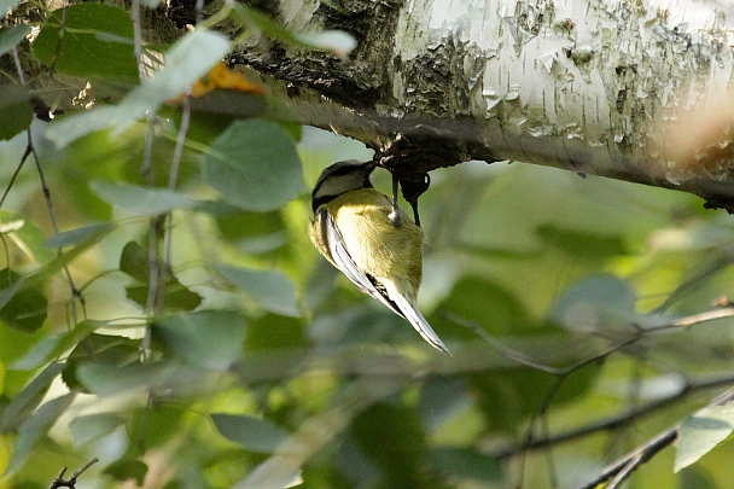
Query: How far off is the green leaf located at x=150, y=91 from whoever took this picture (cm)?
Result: Roughly 45.4 cm from the viewpoint.
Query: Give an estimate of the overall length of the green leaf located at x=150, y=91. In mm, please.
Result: Looks like 75 mm.
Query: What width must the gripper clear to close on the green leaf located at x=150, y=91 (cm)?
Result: roughly 4.7 cm
